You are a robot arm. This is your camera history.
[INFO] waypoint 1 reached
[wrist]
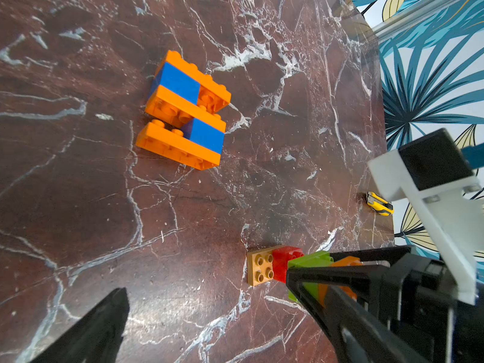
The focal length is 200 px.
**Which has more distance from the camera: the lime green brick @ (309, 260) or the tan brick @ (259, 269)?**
the tan brick

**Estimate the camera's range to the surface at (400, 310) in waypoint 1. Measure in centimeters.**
~11.8cm

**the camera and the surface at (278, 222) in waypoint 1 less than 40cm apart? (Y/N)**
Y

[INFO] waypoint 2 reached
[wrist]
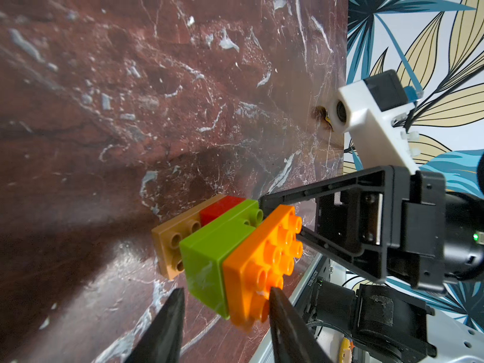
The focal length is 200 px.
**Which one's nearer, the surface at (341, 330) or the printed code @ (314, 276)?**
the surface at (341, 330)

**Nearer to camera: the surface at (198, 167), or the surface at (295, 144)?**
the surface at (198, 167)

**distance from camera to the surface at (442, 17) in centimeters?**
~43.9cm

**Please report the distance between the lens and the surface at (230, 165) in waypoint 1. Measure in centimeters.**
~22.5cm

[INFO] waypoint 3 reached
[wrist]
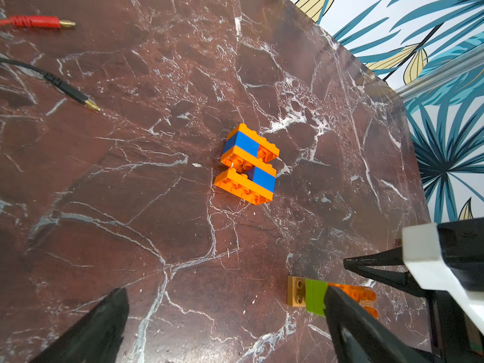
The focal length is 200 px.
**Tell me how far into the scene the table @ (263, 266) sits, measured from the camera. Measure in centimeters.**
~25.0cm

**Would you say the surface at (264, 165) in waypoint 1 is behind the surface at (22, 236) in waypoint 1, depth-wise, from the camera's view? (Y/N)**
Y

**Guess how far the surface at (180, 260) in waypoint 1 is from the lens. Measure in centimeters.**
~17.7cm

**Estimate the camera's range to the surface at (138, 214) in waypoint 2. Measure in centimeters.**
~11.4cm

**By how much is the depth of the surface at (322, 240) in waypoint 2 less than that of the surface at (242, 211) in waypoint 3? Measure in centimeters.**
11.3cm

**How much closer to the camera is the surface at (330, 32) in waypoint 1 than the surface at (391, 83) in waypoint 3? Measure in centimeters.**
27.8cm

